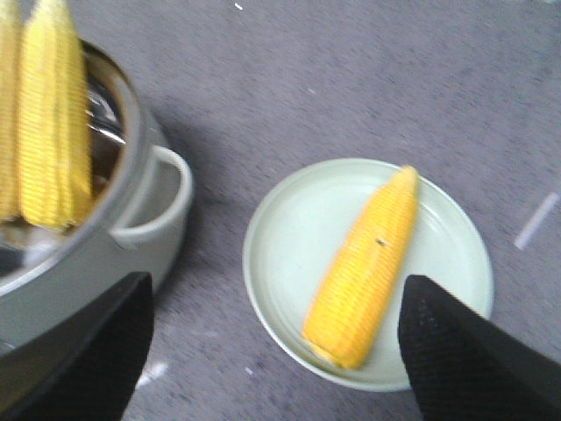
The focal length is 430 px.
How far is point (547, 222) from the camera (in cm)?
39.9
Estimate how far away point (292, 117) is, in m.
0.480
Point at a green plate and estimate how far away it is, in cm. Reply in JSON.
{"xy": [299, 227], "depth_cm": 39.5}
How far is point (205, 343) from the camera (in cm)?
35.4
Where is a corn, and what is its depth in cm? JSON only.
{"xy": [347, 309], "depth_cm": 31.3}
